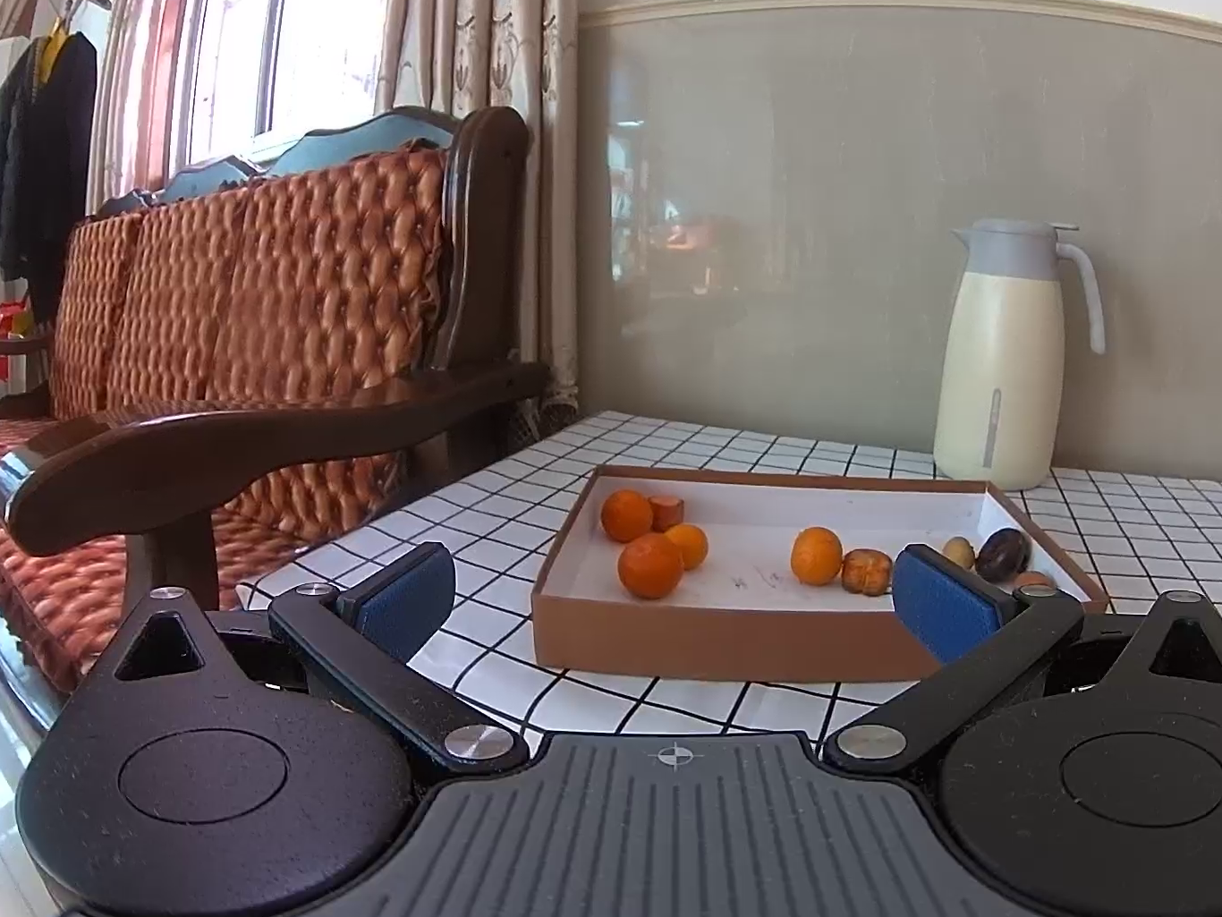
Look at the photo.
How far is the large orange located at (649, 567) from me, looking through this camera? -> ~41.6 cm
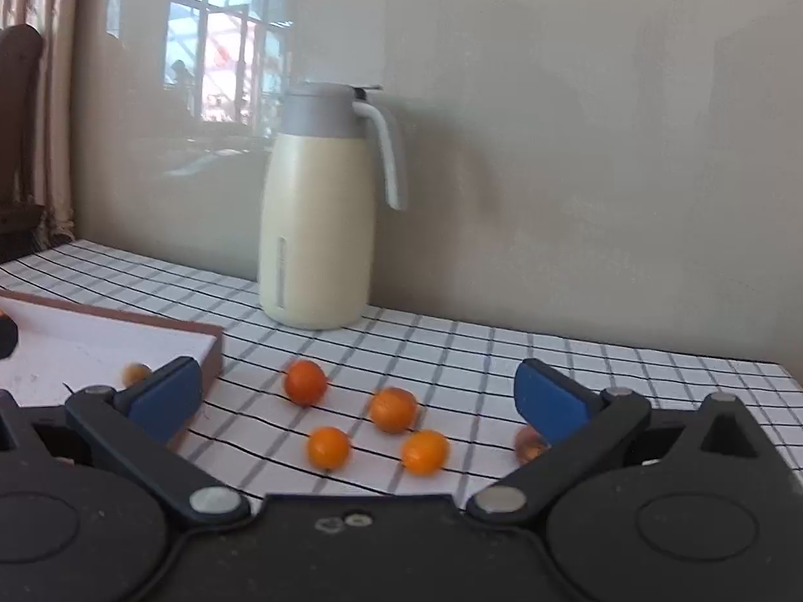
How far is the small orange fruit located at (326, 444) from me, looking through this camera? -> ~32.4 cm
